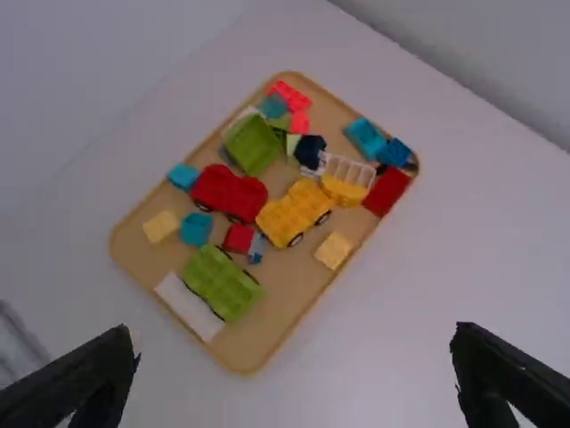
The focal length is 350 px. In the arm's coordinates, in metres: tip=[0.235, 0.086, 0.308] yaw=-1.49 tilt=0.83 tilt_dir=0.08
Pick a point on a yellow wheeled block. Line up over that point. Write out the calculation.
Yellow wheeled block: at (292, 215)
Going straight down, the gripper lands at: (295, 352)
Error right in the picture ≈ -0.003 m
Error up in the picture ≈ 0.164 m
Picture right, in the arm's axes = (cos(yaw), sin(yaw)) = (cos(-1.49), sin(-1.49)) = (0.081, -0.997)
Picture up, in the arm's axes = (-sin(yaw), cos(yaw)) = (0.997, 0.081)
Move = error right × picture right + error up × picture up = -0.003 × (0.081, -0.997) + 0.164 × (0.997, 0.081) = (0.163, 0.016) m
Goal = tip + move = (0.235, 0.086) + (0.163, 0.016) = (0.398, 0.102) m
Length of the move = √(0.163² + 0.016²) = 0.164 m
Lined up to begin with (within 0.02 m)? 0.164 ≥ 0.02, so no
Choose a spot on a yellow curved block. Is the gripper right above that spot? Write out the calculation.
Yellow curved block: at (345, 191)
Going straight down, the gripper lands at: (295, 352)
Error right in the picture ≈ 0.066 m
Error up in the picture ≈ 0.194 m
Picture right, in the arm's axes = (cos(yaw), sin(yaw)) = (cos(-1.49), sin(-1.49)) = (0.081, -0.997)
Picture up, in the arm's axes = (-sin(yaw), cos(yaw)) = (0.997, 0.081)
Move = error right × picture right + error up × picture up = 0.066 × (0.081, -0.997) + 0.194 × (0.997, 0.081) = (0.199, -0.050) m
Goal = tip + move = (0.235, 0.086) + (0.199, -0.050) = (0.434, 0.036) m
Length of the move = √(0.199² + (-0.050)²) = 0.205 m
Lined up (within 0.02 m)? 0.205 ≥ 0.02, so no
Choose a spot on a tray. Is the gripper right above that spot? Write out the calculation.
Tray: at (280, 312)
Going straight down, the gripper lands at: (295, 352)
Error right in the picture ≈ -0.018 m
Error up in the picture ≈ 0.048 m
Picture right, in the arm's axes = (cos(yaw), sin(yaw)) = (cos(-1.49), sin(-1.49)) = (0.081, -0.997)
Picture up, in the arm's axes = (-sin(yaw), cos(yaw)) = (0.997, 0.081)
Move = error right × picture right + error up × picture up = -0.018 × (0.081, -0.997) + 0.048 × (0.997, 0.081) = (0.046, 0.022) m
Goal = tip + move = (0.235, 0.086) + (0.046, 0.022) = (0.281, 0.108) m
Length of the move = √(0.046² + 0.022²) = 0.051 m
Lined up (within 0.02 m)? 0.051 ≥ 0.02, so no
